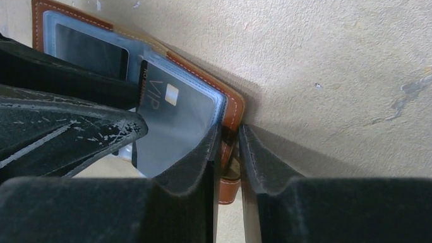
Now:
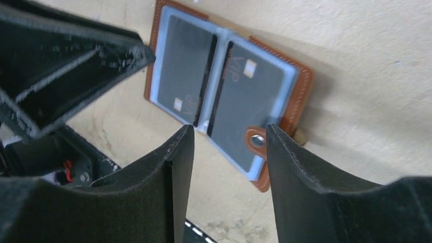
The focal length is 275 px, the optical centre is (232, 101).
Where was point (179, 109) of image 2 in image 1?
hidden
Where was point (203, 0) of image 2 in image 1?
[106, 9]
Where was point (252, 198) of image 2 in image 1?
hidden
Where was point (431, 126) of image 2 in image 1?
[359, 160]
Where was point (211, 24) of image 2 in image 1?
[116, 36]
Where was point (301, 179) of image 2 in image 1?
on the gripper
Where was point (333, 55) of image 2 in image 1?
[248, 75]
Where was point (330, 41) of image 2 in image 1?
[243, 59]
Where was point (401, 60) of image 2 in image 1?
[321, 82]
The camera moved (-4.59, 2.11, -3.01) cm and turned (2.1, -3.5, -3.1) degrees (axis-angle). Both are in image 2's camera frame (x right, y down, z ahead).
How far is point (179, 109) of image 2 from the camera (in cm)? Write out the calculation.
In image 1: hidden, so can't triangulate
Estimated depth ≈ 24.9 cm
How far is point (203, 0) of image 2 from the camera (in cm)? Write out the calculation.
In image 1: (106, 9)
Lens distortion: small
Without the rotation = (106, 9) rotated by (-2.1, 3.5, 3.1) degrees = (132, 16)
Disparity in x = 132 − 203 = -71 px
Pixels from centre = 132 − 232 = -100 px
Depth = (focal length × move right − pixels from centre × move ahead) ÷ disparity = (275 × (-4.59) − (-100) × (-3.01)) ÷ (-71) = (-1262.25 − 301) ÷ (-71) = -1563.25 ÷ (-71) = 22.0 cm
